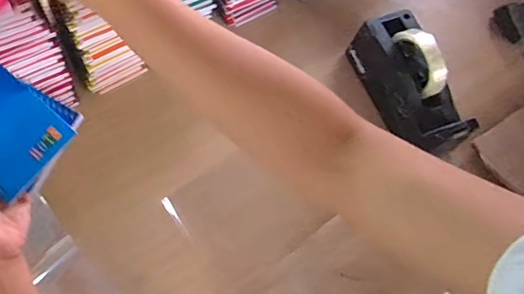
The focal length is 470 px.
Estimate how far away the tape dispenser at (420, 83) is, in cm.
63.9
